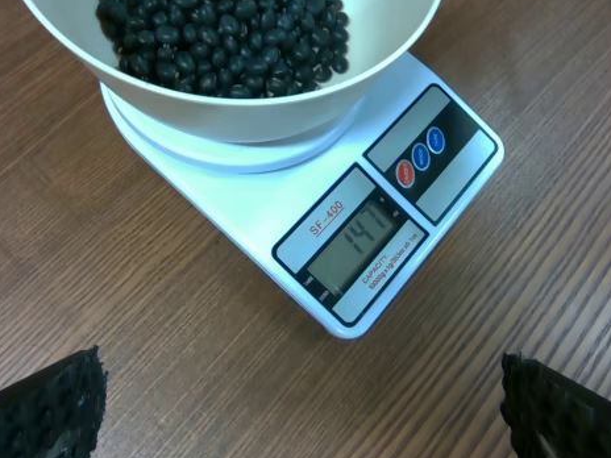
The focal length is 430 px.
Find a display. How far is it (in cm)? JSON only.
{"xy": [354, 246], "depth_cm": 22.0}
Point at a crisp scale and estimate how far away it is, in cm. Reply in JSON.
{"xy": [340, 200], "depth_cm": 22.3}
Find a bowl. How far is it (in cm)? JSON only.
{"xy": [389, 12], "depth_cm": 20.5}
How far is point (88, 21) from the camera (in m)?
0.191
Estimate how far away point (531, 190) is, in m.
0.266
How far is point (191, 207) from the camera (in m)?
0.235
